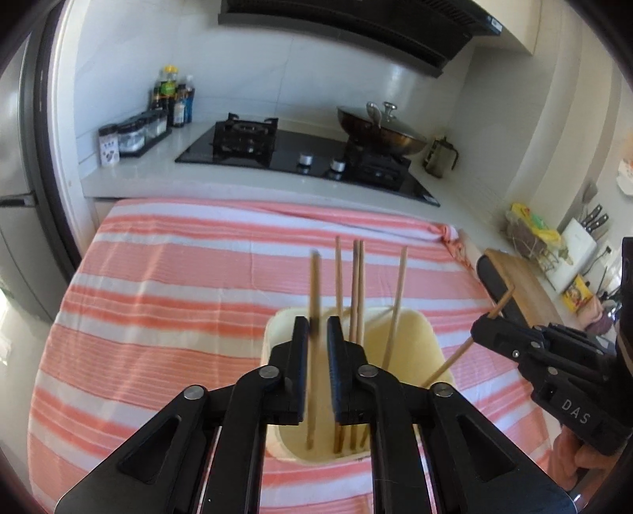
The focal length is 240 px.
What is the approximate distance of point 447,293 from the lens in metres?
0.466

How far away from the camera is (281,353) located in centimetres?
9.1

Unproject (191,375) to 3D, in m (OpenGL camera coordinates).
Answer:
(-0.146, -0.134, -0.241)

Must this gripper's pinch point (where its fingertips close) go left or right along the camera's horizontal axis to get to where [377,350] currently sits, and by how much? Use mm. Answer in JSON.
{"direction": "right", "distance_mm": 66}

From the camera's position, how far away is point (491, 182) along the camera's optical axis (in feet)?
2.317

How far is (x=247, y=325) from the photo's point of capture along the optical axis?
31.2 cm

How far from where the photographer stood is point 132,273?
0.316m

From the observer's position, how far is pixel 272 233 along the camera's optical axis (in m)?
0.461

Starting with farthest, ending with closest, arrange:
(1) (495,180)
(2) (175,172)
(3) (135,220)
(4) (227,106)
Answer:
1. (4) (227,106)
2. (1) (495,180)
3. (2) (175,172)
4. (3) (135,220)

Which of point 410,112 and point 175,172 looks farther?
point 410,112

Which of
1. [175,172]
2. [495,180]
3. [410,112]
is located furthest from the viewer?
[410,112]

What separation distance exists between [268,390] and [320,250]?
39.5 cm

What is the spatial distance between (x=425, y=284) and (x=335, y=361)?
0.443 meters

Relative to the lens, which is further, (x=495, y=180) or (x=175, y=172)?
(x=495, y=180)

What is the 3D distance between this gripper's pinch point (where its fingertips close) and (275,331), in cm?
6.7

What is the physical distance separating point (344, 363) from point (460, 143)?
1151 millimetres

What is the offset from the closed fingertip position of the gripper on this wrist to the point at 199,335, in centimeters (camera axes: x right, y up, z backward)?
(-14.8, -6.1, -15.0)

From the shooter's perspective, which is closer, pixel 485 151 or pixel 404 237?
pixel 404 237

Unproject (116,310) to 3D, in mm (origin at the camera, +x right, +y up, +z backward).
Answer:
(-286, -71, -263)

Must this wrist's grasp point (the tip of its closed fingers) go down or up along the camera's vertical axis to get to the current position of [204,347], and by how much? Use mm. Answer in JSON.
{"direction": "down", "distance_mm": 73}

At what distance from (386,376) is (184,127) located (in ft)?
3.279

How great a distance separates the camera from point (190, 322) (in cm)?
29.1

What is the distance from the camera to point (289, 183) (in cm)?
52.9

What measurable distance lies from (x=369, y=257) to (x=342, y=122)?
0.472m

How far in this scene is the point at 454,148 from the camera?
87.3cm

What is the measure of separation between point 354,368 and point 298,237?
402 mm

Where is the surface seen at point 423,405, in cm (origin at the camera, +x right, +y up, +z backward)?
(3.6, -4.7, -6.4)
